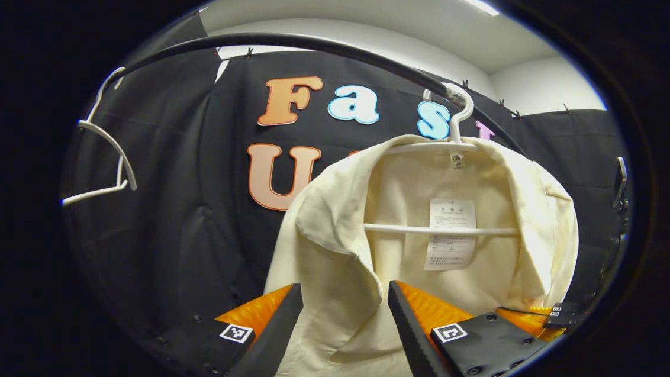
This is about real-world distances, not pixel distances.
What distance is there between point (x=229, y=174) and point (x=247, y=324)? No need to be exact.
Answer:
65 centimeters
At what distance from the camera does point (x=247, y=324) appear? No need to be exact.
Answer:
7 centimeters
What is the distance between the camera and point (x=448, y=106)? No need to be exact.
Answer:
60 centimeters
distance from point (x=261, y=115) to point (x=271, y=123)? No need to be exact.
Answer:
6 centimeters
